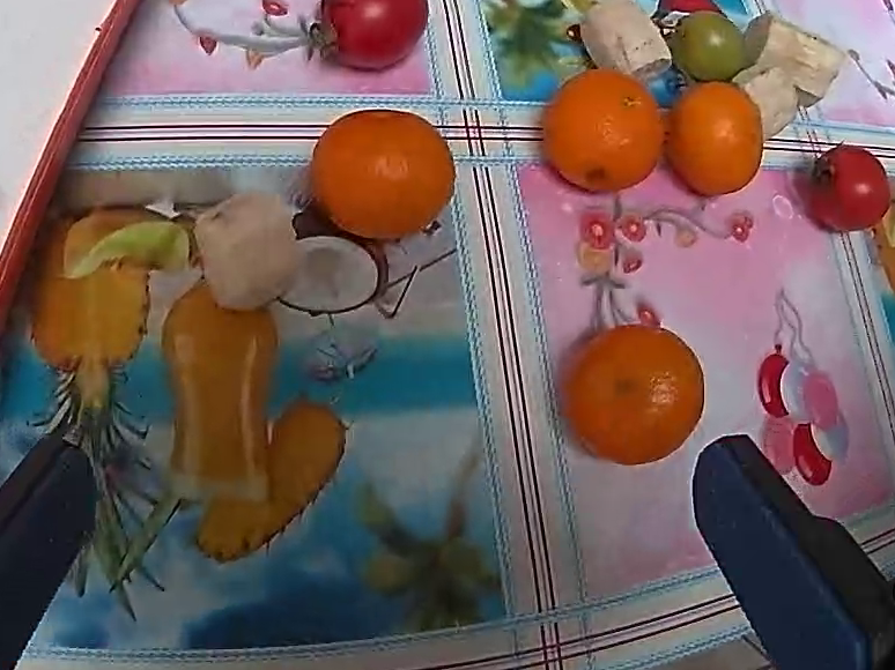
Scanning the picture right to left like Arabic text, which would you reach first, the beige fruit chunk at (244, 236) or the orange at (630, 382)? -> The orange.
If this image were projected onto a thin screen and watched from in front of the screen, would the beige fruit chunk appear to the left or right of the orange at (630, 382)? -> Left.
